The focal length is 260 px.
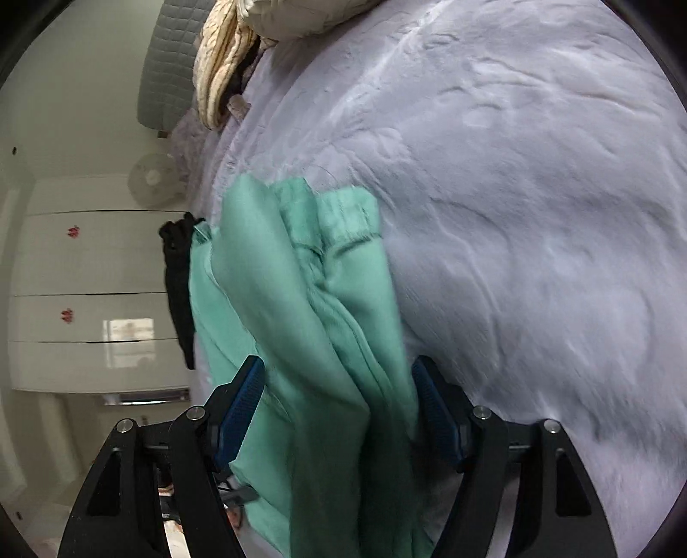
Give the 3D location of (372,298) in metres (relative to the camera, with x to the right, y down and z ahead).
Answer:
(0.015, 0.003, 0.117)

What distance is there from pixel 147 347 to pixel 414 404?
85.74 inches

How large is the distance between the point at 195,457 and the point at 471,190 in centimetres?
12.3

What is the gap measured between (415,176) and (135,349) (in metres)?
2.212

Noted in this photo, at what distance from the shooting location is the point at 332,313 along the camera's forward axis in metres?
0.125

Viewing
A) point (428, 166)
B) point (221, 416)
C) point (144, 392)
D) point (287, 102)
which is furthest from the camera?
point (144, 392)

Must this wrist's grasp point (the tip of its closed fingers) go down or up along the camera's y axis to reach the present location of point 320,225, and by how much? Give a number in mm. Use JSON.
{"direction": "up", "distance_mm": 72}

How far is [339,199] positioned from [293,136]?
0.128 meters

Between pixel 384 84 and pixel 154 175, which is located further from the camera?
pixel 154 175

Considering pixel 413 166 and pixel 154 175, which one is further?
pixel 154 175

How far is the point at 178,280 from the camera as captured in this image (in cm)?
58.6

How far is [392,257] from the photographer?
0.120 metres

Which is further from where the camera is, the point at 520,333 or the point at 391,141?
the point at 391,141

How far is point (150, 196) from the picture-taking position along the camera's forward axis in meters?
1.697

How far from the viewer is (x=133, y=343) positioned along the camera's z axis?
1556 mm

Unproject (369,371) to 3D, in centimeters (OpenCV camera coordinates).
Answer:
(1.4, 3.6, 11.6)

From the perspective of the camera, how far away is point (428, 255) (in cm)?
10.5

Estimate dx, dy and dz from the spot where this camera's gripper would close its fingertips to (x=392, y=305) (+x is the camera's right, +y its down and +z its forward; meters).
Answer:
(0.022, -0.031, -0.015)

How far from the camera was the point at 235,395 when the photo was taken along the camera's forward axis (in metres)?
0.089

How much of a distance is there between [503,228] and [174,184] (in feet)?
7.855

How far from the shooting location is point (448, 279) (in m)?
0.099

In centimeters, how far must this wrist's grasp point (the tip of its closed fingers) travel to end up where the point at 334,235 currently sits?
6.5

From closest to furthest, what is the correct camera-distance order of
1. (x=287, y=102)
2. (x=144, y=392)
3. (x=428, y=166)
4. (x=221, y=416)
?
(x=221, y=416), (x=428, y=166), (x=287, y=102), (x=144, y=392)

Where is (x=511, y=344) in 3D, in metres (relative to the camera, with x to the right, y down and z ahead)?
(0.065, 0.020, 0.083)

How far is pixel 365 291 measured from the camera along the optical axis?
4.71 inches

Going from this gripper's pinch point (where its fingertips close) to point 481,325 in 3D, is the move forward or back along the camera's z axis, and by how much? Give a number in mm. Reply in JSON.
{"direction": "back", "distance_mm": 36}

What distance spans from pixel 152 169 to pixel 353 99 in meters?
2.275
